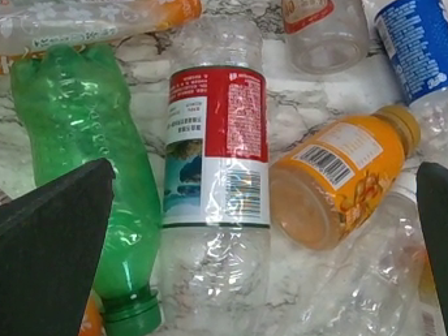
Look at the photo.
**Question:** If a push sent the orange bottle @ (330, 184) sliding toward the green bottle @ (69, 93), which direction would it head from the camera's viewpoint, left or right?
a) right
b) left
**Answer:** b

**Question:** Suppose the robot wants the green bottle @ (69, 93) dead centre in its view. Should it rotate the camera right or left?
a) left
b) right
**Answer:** a

